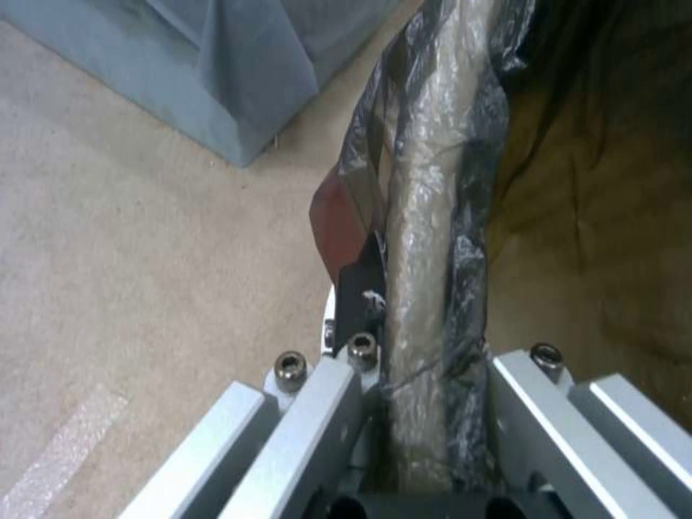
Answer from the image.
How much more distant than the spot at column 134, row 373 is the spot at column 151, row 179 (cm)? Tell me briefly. Around 16.1 cm deeper.
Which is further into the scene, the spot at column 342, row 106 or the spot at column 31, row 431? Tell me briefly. The spot at column 342, row 106, I'd say.
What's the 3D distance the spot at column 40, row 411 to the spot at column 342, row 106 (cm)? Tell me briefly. Best guess: 62.1 cm.
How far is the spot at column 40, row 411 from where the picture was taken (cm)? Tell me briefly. Estimated at 40.6 cm.
